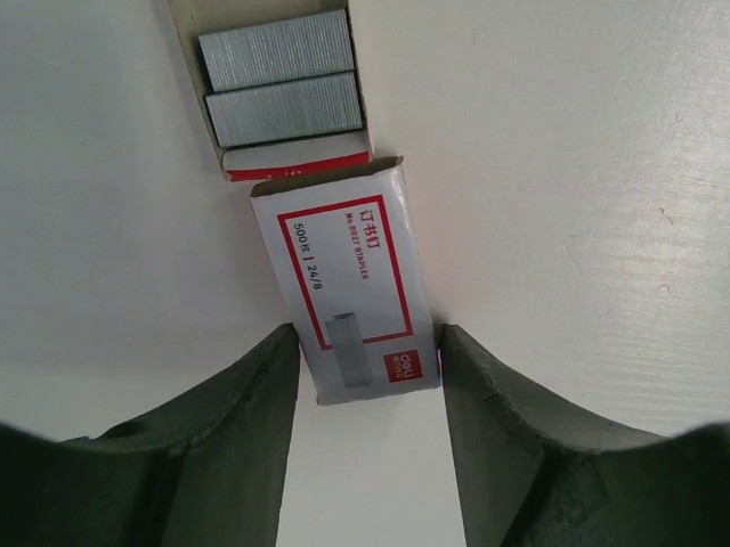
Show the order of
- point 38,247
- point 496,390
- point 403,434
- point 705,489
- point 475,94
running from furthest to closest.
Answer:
point 403,434 → point 38,247 → point 475,94 → point 496,390 → point 705,489

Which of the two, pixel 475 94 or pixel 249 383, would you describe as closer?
pixel 249 383

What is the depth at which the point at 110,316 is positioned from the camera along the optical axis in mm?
156

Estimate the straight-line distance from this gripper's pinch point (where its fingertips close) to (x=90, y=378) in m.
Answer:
0.099

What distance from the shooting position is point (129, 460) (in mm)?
45

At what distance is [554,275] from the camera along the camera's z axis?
5.46 inches

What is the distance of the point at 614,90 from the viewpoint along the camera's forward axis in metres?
0.115

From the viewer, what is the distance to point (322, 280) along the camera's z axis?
129 millimetres

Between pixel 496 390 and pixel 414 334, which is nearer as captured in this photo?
pixel 496 390

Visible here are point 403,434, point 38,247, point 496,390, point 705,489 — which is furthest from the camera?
point 403,434

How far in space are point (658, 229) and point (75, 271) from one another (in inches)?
6.60

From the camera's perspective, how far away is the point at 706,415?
6.28 inches

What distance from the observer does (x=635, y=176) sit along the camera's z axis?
0.124 m

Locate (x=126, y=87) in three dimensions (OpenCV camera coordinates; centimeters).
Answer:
(-5.9, -4.6, 12.2)

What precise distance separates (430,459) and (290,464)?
2.06 inches

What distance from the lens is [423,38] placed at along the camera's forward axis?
112 mm

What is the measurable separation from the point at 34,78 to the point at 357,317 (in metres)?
0.101

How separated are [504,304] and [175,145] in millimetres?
101

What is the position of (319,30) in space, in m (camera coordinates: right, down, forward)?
(-0.010, -0.054, 0.109)

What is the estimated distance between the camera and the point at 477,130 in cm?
12.1

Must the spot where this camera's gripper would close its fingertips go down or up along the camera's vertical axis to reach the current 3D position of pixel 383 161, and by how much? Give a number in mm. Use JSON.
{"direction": "up", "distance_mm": 46}

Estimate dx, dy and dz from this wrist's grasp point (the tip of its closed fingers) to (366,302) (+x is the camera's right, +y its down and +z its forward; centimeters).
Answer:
(-0.1, -1.1, -1.8)

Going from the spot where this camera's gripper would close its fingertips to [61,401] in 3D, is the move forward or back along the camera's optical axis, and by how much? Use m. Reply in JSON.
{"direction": "forward", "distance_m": 0.027}

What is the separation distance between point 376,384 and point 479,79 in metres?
0.087

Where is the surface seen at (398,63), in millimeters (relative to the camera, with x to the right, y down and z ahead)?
(8, -49, 115)

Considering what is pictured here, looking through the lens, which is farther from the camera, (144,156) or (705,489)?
(144,156)

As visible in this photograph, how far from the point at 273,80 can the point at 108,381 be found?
0.119 meters
